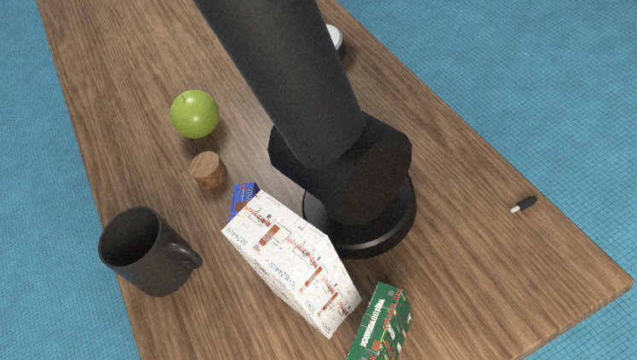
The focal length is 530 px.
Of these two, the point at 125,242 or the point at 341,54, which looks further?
the point at 341,54

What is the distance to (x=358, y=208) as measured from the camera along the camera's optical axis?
55.6cm

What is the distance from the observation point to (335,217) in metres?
0.63

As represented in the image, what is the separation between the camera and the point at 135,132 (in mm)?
894

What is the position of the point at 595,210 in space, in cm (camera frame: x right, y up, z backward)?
(71.6, -7.9, -138.3)

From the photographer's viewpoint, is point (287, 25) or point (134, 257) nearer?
point (287, 25)

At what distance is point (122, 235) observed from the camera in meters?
0.69

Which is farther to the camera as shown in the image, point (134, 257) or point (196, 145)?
point (196, 145)

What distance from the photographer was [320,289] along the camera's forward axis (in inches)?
20.85

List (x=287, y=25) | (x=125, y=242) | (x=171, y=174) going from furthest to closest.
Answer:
(x=171, y=174), (x=125, y=242), (x=287, y=25)

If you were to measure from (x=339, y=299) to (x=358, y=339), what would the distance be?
67mm

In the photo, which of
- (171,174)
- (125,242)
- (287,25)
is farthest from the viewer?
(171,174)

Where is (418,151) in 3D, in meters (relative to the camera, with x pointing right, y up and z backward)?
(0.134, 0.038, -0.713)

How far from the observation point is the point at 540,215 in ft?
2.02

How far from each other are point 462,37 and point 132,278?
5.055ft

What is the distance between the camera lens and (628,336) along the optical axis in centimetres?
119.9

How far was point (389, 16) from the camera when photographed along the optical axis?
202.4cm

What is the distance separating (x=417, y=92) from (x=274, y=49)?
0.41 meters

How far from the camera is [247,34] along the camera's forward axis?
38.6cm

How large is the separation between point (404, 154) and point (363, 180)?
6.4cm

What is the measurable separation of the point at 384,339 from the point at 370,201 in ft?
0.47

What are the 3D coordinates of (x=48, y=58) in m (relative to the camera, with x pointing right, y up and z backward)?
(-1.302, 0.586, -2.533)

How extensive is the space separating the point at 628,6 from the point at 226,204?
1.61 m
